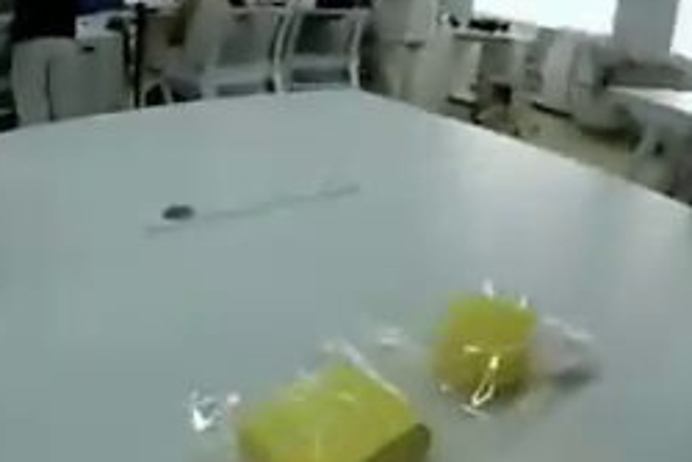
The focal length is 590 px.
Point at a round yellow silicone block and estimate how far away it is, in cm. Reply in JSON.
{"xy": [480, 361], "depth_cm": 39.1}
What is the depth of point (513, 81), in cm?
465.0
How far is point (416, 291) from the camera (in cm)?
52.6
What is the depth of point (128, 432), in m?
0.325
